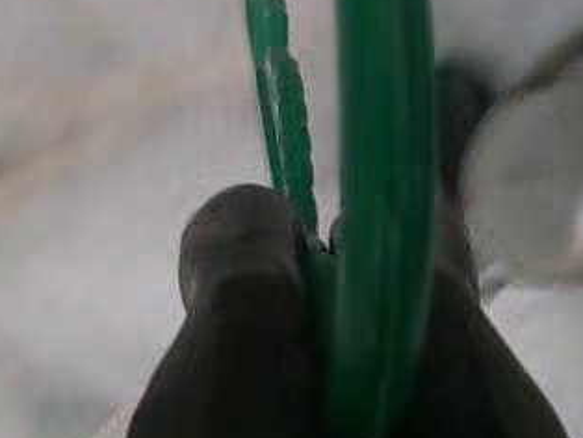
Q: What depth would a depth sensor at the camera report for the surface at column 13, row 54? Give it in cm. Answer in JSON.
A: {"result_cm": 59.3}
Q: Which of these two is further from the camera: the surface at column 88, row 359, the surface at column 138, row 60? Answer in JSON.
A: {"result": "surface at column 88, row 359"}
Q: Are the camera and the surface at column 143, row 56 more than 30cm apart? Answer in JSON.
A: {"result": true}
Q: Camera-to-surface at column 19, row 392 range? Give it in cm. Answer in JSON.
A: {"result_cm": 70.7}
